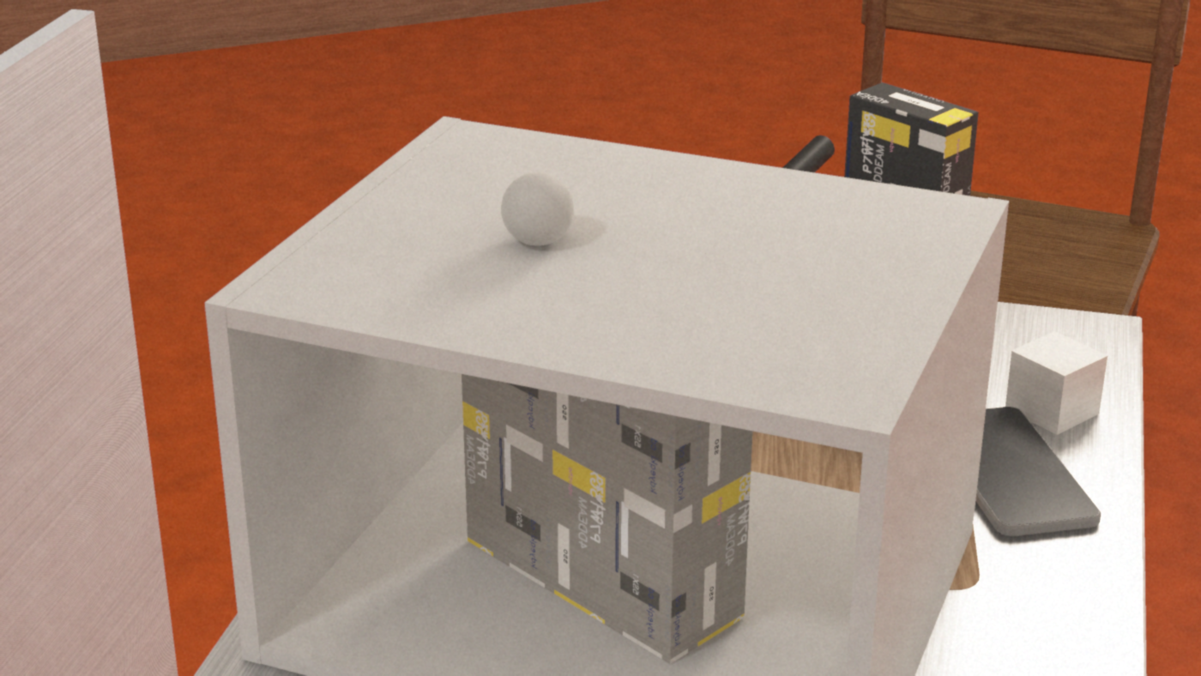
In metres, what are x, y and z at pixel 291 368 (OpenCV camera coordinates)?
(-0.171, 0.017, 1.054)

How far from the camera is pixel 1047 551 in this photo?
46.64 inches

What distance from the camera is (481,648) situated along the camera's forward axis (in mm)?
1075

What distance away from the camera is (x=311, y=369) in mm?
1077

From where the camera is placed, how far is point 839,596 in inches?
44.10

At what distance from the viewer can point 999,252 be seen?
1.098 metres

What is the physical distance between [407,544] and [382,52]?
346.6 cm

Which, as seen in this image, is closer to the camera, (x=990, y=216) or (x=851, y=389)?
(x=851, y=389)

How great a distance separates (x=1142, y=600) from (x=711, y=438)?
12.15 inches

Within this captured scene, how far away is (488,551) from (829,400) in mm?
332

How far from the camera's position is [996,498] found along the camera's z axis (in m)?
1.221

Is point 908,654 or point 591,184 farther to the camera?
point 591,184

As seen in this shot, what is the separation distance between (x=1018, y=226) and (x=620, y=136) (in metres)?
1.622

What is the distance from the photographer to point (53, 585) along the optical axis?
5.321ft

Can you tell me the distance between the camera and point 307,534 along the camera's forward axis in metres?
1.108

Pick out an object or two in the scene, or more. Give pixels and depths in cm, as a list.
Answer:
- ball (537,208): 101.7 cm
- phone (1027,480): 124.0 cm

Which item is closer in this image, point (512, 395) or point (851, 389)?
point (851, 389)

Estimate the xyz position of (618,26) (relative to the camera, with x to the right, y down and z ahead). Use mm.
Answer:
(45, -767, 4693)
